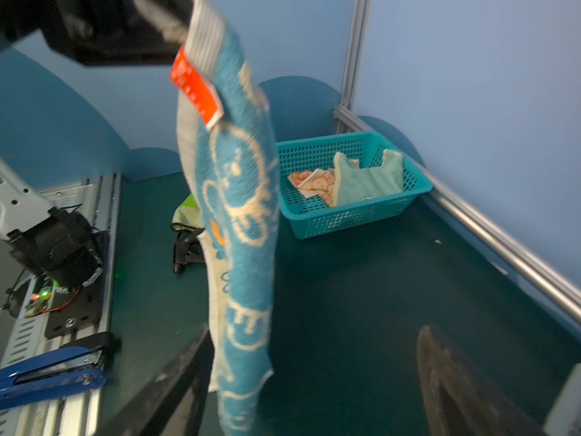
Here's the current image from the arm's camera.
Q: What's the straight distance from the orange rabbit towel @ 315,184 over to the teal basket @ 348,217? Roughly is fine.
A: My estimate is 166 millimetres.
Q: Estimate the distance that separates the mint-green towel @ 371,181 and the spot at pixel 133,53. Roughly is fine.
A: Best guess: 575 millimetres.
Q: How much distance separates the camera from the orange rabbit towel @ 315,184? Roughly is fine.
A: That's 653 millimetres.
